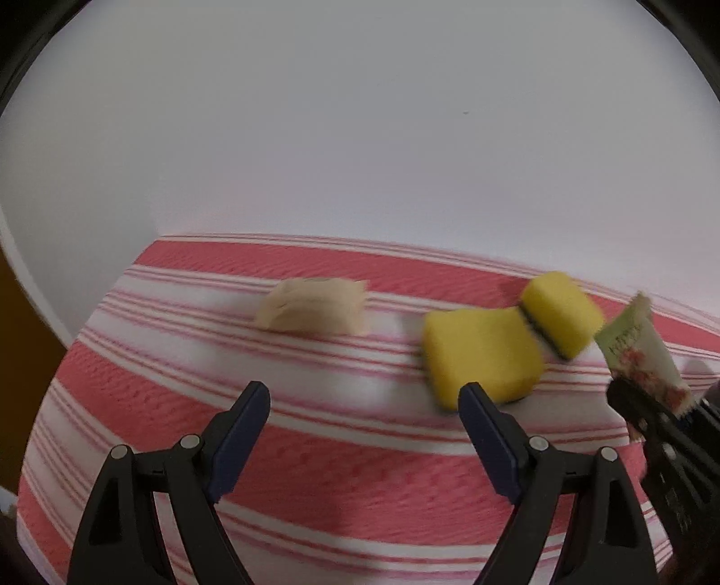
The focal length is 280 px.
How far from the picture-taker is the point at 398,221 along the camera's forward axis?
257 millimetres

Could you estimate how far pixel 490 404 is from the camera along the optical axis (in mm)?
87

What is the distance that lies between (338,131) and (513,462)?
0.249 metres

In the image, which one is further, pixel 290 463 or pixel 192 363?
pixel 192 363

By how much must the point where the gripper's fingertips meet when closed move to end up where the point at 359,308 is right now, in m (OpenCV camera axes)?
(-0.001, -0.035, 0.051)

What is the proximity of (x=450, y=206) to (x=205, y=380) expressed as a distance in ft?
0.808

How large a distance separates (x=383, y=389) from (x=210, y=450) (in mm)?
109

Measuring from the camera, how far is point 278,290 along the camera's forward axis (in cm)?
19.5

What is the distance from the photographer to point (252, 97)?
0.594 ft

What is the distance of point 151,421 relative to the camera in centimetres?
13.2

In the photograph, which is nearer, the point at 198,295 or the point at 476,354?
the point at 476,354

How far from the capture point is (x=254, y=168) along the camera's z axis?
23.3 centimetres

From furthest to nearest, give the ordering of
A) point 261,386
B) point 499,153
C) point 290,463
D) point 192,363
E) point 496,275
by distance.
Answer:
point 496,275
point 499,153
point 192,363
point 290,463
point 261,386

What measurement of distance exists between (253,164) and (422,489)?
0.292 metres

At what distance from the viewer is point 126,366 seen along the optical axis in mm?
158

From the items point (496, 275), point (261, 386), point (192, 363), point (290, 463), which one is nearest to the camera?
point (261, 386)

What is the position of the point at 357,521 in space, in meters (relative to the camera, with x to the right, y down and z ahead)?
(-0.001, 0.102, 0.105)

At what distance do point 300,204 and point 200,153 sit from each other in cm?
12.9

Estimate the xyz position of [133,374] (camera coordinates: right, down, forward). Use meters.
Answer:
(-0.172, 0.050, 0.154)

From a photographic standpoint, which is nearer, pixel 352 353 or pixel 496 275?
pixel 352 353

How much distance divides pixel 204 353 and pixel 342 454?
0.383 feet

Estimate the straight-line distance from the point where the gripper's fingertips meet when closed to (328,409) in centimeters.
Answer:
3.3

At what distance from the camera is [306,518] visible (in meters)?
0.105

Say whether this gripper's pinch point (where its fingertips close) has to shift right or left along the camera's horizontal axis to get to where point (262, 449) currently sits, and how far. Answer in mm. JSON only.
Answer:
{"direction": "left", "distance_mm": 53}

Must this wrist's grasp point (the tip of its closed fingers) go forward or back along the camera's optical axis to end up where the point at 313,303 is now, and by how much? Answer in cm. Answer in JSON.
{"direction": "forward", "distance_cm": 5.0}

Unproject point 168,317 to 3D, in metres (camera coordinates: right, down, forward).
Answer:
(-0.162, 0.007, 0.194)

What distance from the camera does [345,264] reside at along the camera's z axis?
0.239 m
